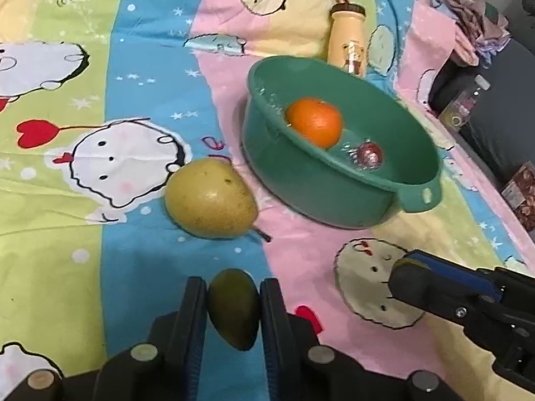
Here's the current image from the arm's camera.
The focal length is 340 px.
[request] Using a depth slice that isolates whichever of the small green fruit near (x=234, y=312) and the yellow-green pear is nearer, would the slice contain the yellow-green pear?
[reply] No.
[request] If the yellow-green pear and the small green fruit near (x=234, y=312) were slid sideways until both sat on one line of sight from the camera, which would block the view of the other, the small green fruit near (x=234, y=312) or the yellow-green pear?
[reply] The small green fruit.
